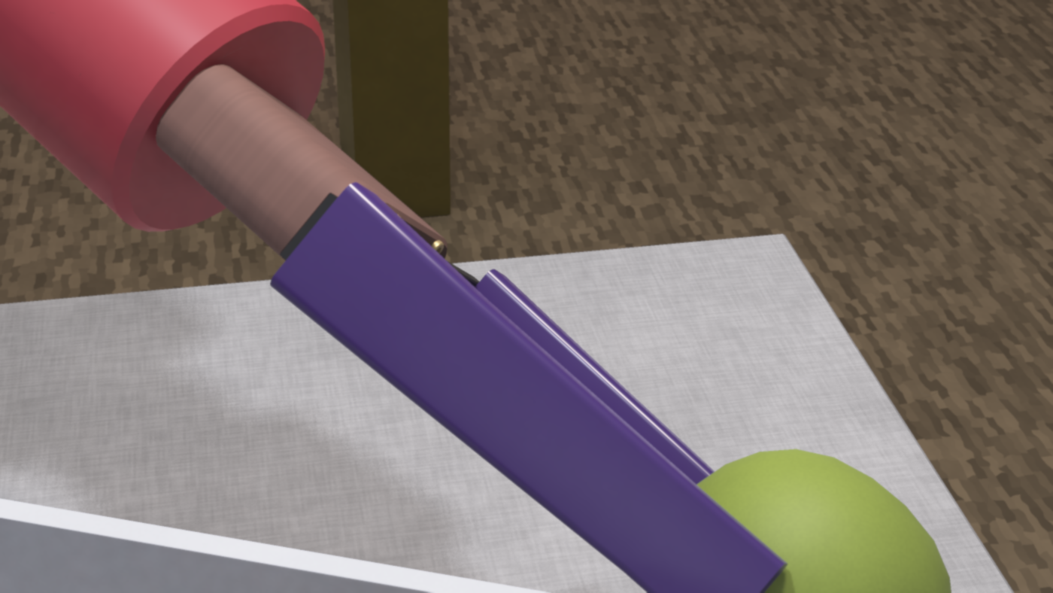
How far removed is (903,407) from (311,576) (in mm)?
1587

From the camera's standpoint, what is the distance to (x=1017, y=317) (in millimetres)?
1994

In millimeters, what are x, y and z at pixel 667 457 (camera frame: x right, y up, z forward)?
(36, -42, 427)

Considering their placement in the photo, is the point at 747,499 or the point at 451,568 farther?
the point at 451,568

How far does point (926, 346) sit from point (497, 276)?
156.0 cm

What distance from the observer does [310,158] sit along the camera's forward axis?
1.284 ft

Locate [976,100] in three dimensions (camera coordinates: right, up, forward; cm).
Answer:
(68.0, 29.6, 249.5)

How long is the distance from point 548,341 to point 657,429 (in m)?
0.040

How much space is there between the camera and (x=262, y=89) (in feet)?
1.414

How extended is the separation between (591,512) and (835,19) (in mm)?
2507

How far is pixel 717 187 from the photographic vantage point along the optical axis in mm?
2256

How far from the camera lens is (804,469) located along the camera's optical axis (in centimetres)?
36.2

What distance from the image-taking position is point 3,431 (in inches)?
24.82

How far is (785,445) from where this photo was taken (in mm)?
631

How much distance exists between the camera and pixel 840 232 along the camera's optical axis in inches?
84.91

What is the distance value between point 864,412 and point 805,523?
0.309 meters

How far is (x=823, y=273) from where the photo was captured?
2.071m

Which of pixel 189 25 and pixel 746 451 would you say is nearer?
pixel 189 25

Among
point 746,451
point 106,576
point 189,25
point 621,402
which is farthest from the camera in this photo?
point 746,451

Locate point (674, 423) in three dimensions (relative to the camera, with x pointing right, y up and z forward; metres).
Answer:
(0.057, -0.049, 0.641)

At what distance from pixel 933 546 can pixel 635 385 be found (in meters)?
0.303

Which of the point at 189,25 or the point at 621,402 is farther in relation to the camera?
the point at 621,402

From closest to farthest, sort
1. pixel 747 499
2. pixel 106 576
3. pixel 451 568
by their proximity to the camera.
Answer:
pixel 106 576
pixel 747 499
pixel 451 568
